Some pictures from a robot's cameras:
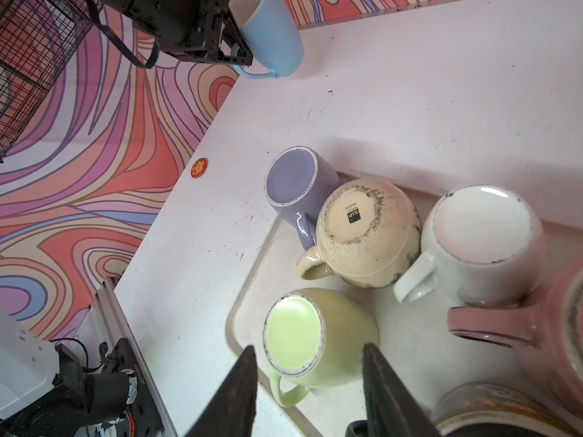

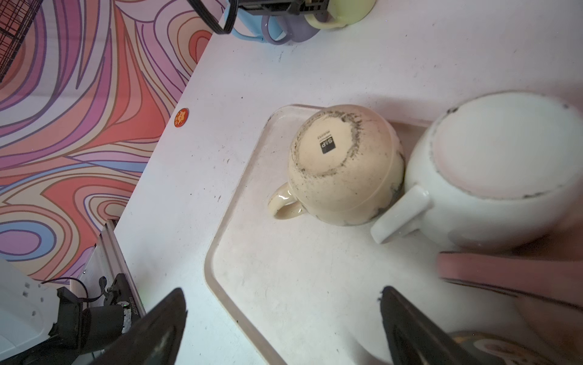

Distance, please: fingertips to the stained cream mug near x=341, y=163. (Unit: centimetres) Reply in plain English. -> approx 9.1 centimetres
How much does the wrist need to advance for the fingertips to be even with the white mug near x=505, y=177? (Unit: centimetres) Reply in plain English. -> 1.6 centimetres along the approach axis.
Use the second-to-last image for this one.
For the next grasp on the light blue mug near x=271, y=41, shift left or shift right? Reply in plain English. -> I'd say left.
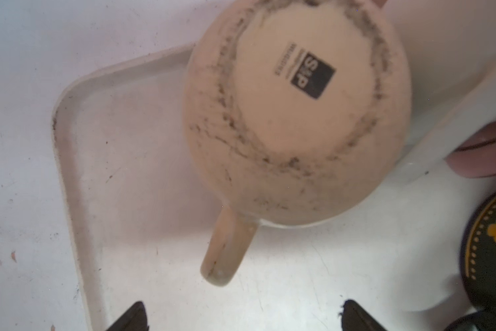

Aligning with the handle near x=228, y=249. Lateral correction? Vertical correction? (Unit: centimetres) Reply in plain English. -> Translate 0.4 centimetres left and 1.9 centimetres up.
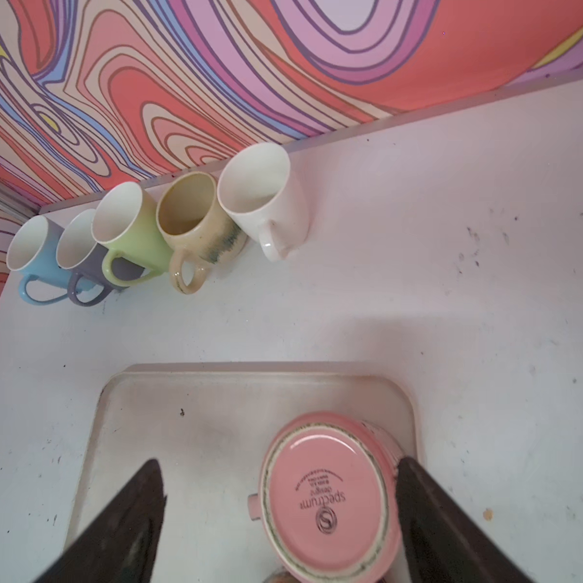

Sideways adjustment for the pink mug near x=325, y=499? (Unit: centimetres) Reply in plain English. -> Roughly 3.2 centimetres right.
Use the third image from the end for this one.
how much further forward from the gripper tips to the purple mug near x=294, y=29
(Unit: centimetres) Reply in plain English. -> About 32.9 centimetres.
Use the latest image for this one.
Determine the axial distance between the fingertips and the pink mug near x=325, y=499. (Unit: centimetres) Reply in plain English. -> Roughly 5.5 centimetres ahead of the tips.
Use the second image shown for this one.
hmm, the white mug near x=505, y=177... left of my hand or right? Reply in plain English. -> Right, as far as I can tell.
